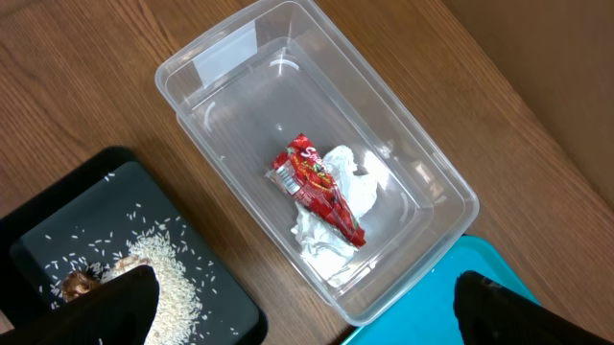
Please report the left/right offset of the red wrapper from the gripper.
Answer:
Left: 0.7 cm.
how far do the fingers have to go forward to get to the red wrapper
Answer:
Approx. 23.1 cm.
